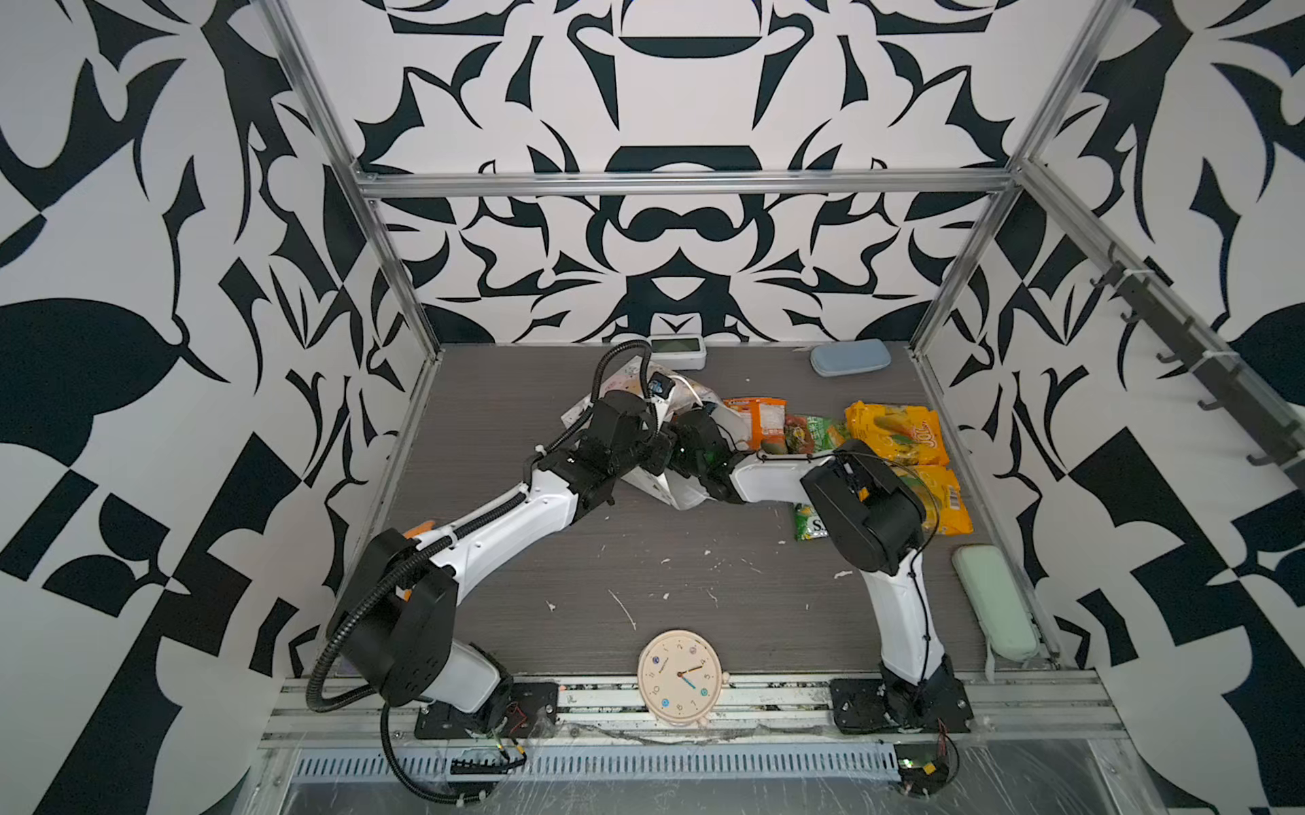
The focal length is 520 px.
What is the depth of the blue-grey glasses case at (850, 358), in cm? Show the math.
Physical size ≈ 18.6 cm
Edges: (810, 360), (890, 355)
Size in the image = √((890 - 810)² + (360 - 355)²) = 80 px
Depth = focal length × physical size / size in the image = 520 × 18.6 / 80 = 120.9 cm
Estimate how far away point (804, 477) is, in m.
0.592
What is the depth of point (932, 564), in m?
0.891
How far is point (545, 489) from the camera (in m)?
0.585
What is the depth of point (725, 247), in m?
1.084
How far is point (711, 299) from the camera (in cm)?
118.4
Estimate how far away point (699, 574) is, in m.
0.893
